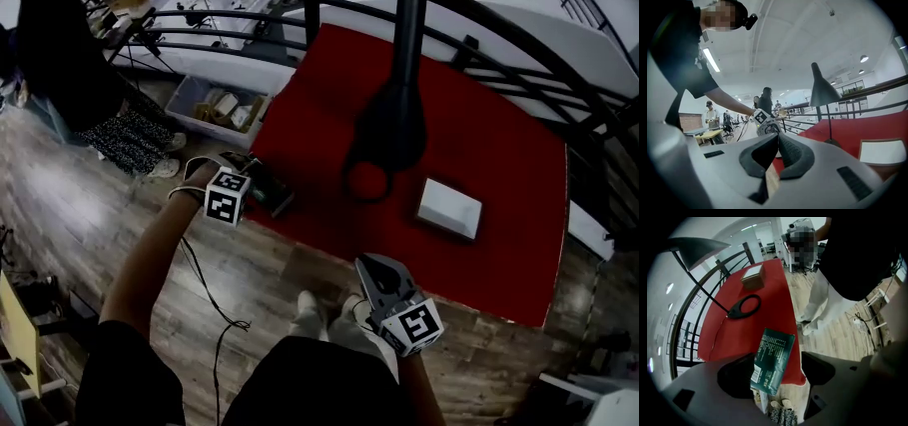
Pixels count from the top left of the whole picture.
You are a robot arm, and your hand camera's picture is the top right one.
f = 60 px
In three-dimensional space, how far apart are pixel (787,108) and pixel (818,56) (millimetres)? ~3956 mm
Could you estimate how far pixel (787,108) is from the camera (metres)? Approximately 1.874 m.
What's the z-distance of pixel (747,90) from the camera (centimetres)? That's 379.4 cm.
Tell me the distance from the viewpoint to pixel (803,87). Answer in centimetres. It's 516.3 cm away.
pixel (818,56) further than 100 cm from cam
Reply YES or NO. YES
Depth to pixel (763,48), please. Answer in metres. Close to 2.229 m.
